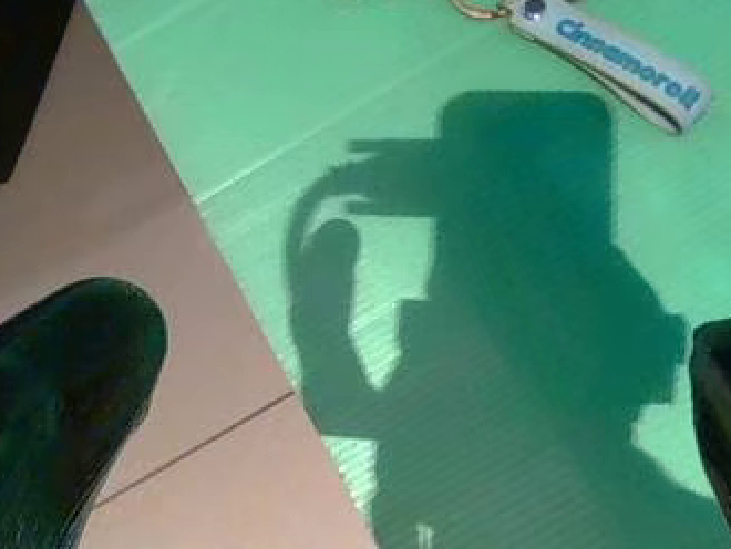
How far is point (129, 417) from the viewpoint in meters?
0.094

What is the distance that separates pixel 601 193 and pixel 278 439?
575mm

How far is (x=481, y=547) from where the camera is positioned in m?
0.244

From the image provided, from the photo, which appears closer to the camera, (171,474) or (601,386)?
(601,386)

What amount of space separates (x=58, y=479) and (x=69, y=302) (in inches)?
0.84

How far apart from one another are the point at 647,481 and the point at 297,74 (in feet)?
0.508

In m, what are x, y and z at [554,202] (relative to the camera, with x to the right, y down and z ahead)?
(0.054, -0.020, 0.257)

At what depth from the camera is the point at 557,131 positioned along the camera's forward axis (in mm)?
260

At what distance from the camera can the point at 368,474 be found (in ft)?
0.823

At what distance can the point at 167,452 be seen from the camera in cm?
79.5

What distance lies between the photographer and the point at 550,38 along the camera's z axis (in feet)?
0.844

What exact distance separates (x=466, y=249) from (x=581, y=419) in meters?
0.057

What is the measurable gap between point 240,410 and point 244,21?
558mm

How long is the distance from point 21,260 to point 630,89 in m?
0.704

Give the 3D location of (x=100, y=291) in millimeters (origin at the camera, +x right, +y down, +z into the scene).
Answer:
(-29, 2, 96)

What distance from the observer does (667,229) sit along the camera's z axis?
0.252 m

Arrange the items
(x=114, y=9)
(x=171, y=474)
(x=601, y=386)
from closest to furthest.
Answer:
(x=601, y=386)
(x=114, y=9)
(x=171, y=474)

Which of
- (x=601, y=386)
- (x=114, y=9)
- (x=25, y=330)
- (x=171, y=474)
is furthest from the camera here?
(x=171, y=474)

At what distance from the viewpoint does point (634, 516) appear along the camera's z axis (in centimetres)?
24.1

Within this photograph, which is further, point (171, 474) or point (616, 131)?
point (171, 474)

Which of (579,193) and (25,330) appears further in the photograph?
(579,193)

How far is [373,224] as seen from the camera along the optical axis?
0.262 meters

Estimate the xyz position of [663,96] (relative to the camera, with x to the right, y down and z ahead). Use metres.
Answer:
(0.082, -0.049, 0.248)
